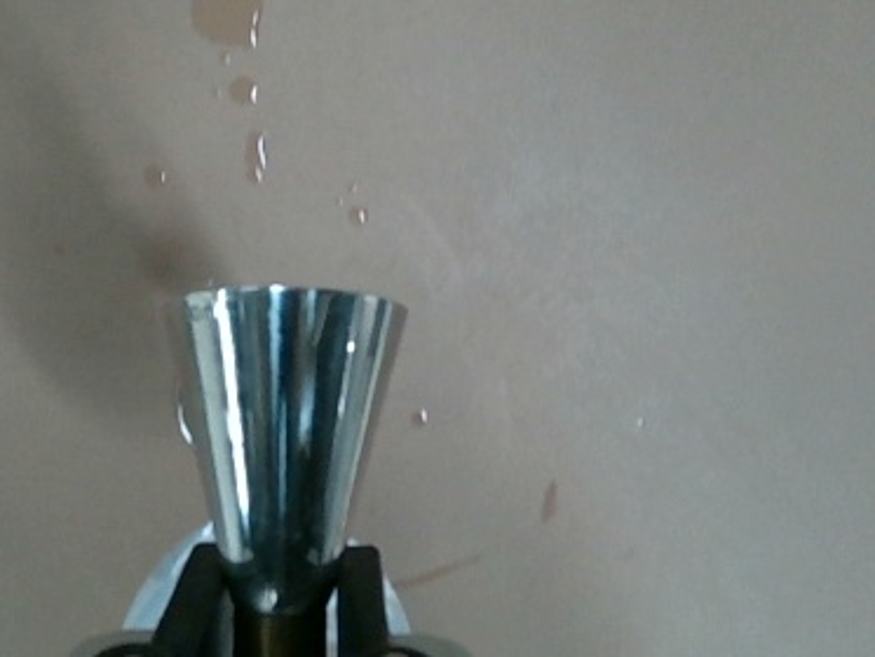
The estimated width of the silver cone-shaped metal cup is 3.0 cm.
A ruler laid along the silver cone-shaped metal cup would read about 4.6 cm.
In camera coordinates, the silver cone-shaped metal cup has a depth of 13.9 cm.
